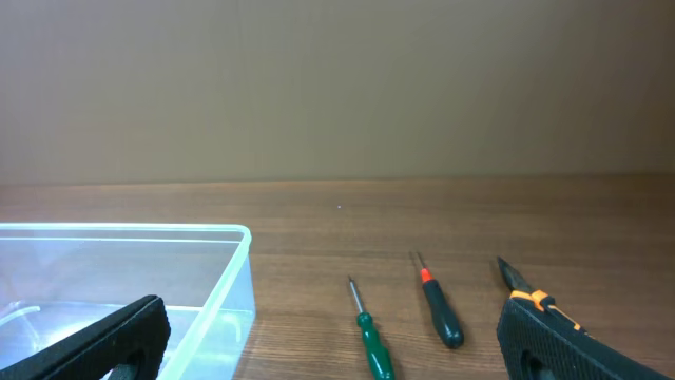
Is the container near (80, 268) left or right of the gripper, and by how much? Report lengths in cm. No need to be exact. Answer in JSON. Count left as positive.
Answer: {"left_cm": 26}
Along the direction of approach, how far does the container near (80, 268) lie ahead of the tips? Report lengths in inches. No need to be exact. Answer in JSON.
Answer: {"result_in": 8}
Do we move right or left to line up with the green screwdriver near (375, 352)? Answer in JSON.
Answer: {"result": "right"}
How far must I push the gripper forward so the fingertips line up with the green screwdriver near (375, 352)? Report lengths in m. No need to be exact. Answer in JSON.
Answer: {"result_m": 0.13}
